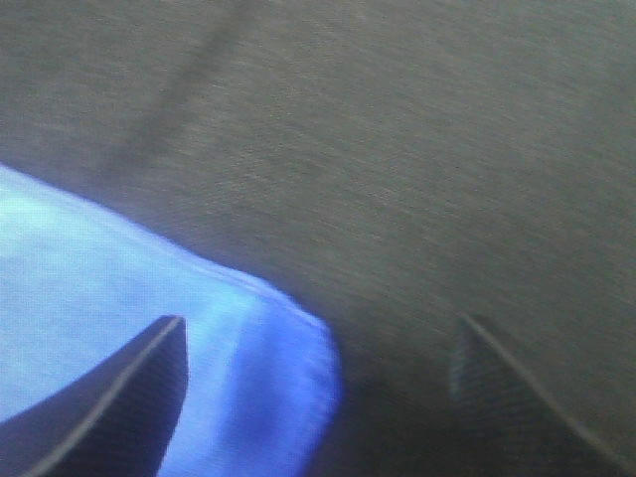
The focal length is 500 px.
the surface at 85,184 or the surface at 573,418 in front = the surface at 573,418
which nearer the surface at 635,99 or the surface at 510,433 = the surface at 510,433
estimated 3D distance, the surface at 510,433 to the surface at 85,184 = 6.1 inches
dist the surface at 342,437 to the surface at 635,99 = 7.8 inches
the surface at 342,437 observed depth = 5.7 inches
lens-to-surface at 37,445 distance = 2.6 inches
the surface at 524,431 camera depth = 3.4 inches
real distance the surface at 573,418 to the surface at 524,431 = 0.5 inches
